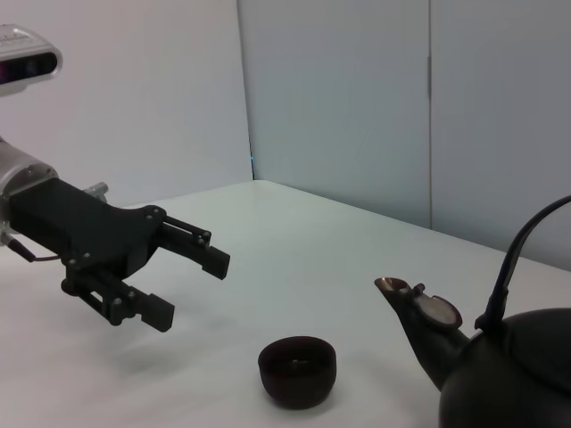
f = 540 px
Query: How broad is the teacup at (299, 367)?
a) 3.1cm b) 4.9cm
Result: b)
